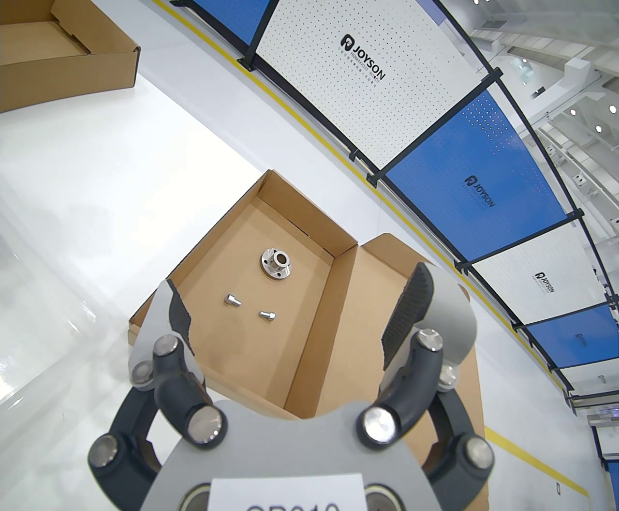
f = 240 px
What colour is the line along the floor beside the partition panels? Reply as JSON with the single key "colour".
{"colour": "yellow"}
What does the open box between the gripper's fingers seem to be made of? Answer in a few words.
Brown cardboard
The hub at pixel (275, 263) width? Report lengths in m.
around 0.046 m
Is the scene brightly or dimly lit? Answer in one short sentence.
The scene is brightly lit.
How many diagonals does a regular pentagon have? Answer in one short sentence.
A regular pentagon has five diagonals.
